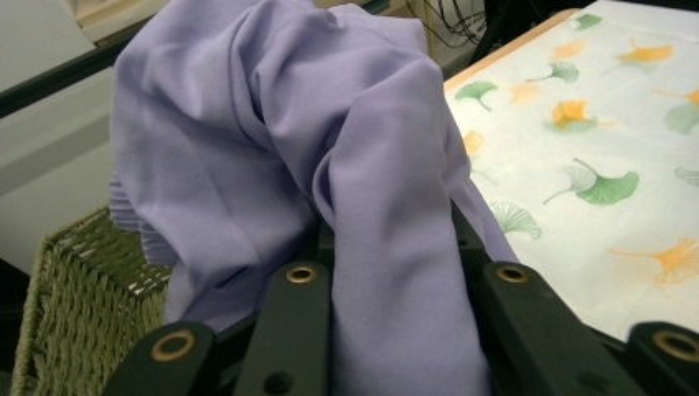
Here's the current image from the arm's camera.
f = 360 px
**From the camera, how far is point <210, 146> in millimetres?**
92 millimeters

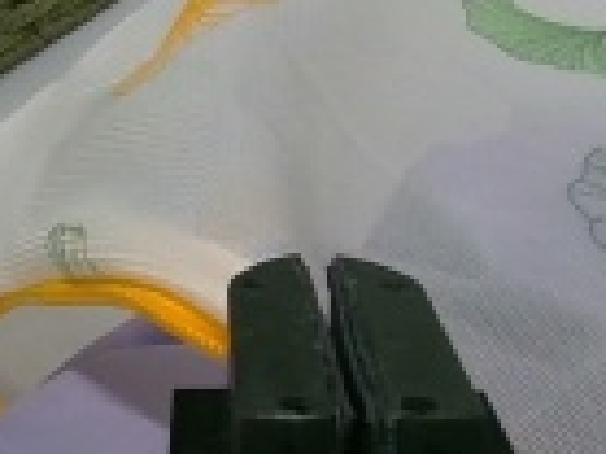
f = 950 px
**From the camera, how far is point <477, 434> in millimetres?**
77 millimeters

